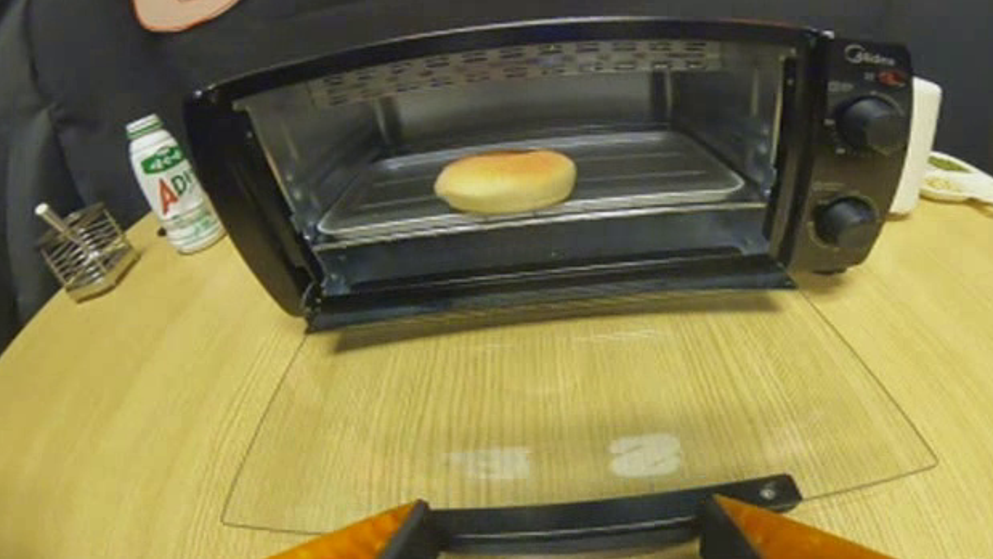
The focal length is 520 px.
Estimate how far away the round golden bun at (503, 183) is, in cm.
25.8
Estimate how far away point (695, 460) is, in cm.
21.7
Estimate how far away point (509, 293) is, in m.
0.29
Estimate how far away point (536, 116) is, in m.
0.41
